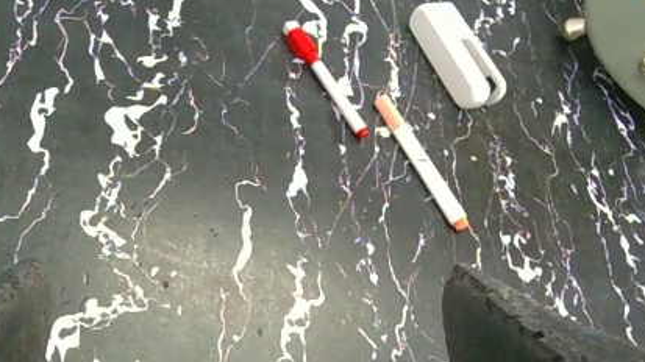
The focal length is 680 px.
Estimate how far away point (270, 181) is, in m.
0.467
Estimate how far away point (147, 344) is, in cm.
38.0
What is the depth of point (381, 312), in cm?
44.6
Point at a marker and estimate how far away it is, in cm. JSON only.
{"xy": [455, 214], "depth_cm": 50.2}
